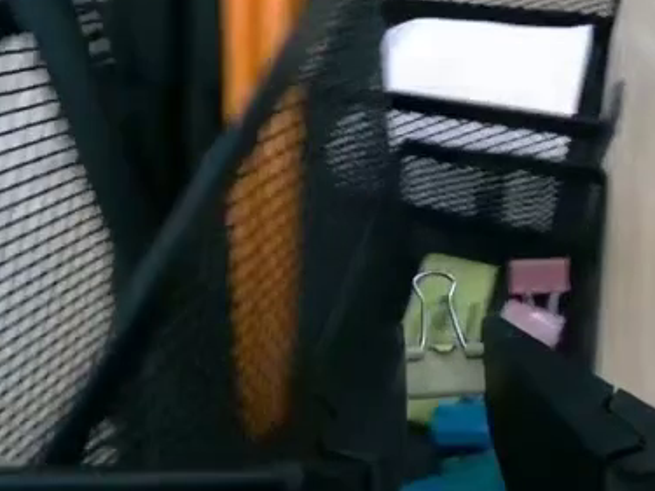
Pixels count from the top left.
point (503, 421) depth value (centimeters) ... 8.9
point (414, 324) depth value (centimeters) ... 15.4
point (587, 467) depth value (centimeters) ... 5.9
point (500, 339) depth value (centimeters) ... 9.3
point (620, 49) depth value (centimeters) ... 20.8
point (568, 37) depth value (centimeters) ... 21.4
